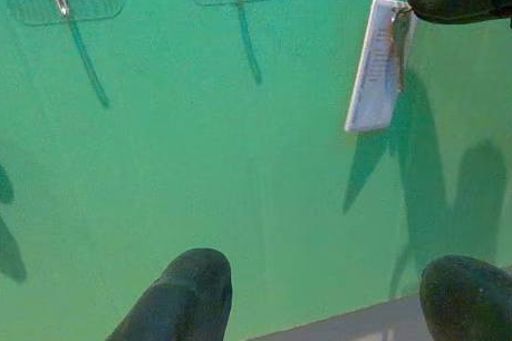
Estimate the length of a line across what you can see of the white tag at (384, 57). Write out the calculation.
Actual size ≈ 8.4 cm
Endpoints: (368, 129), (397, 1)
Apparent size = √((397 − 368)² + (129 − 1)²) = 131 px
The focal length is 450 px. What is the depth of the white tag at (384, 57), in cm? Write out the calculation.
Distance from the camera = focal length × actual size ÷ apparent size = 450 × 8.4 ÷ 131 = 28.9 cm
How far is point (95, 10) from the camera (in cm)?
22.7
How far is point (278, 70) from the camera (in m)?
0.278
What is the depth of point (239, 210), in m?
0.327
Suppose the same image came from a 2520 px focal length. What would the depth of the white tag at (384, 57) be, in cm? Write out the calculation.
Distance from the camera = focal length × actual size ÷ apparent size = 2520 × 8.4 ÷ 131 = 161.6 cm
